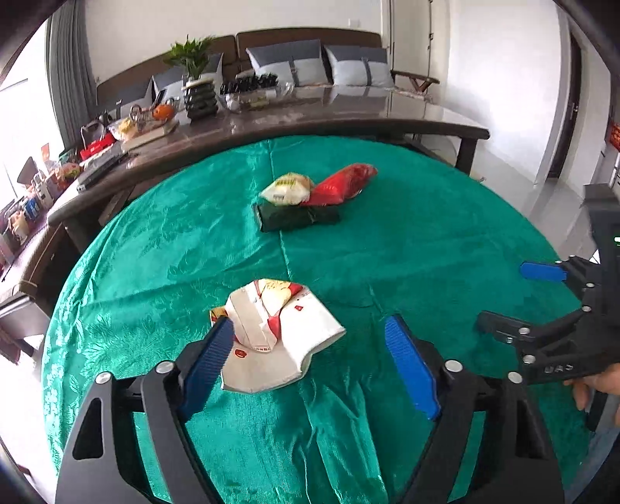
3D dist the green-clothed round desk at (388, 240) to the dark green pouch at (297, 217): 8.9 cm
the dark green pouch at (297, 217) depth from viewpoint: 22.4 cm
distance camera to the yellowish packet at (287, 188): 19.7 cm
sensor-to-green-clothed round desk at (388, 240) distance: 21.5 cm
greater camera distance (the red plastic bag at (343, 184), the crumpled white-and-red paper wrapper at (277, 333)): the red plastic bag
